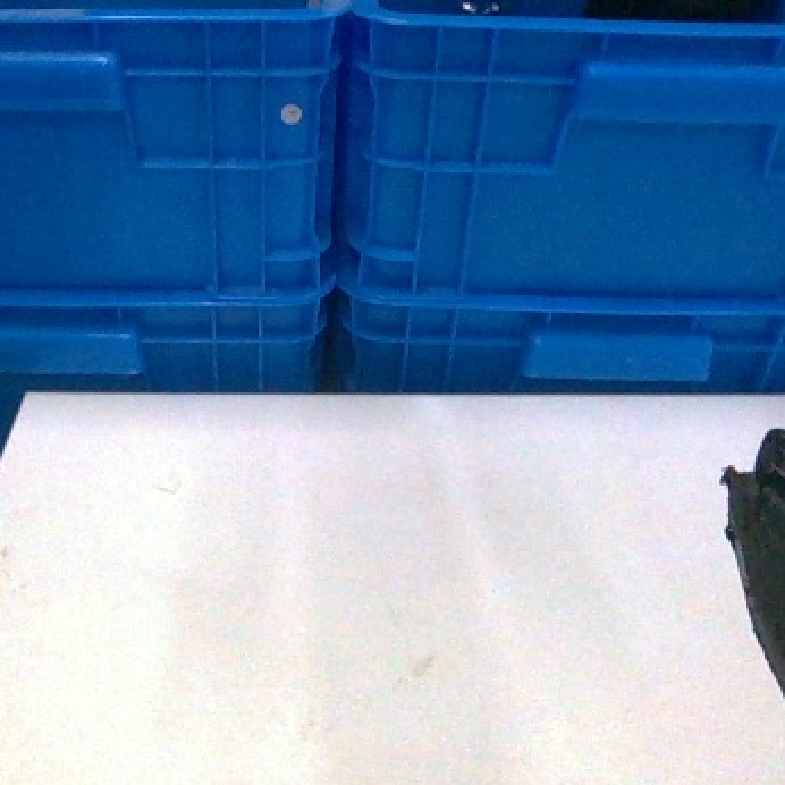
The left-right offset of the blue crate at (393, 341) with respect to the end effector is 2.1 inches right.
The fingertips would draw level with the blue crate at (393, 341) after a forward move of 13.8 inches.
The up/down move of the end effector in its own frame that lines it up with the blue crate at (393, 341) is 8.9 inches down.
